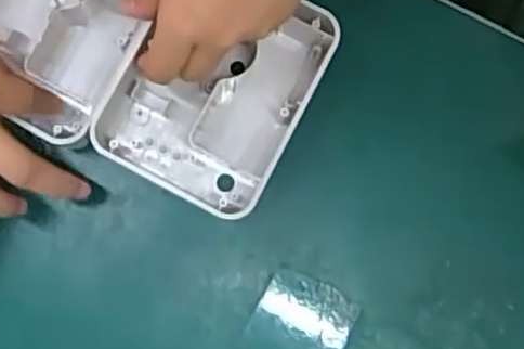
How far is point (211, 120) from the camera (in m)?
0.396
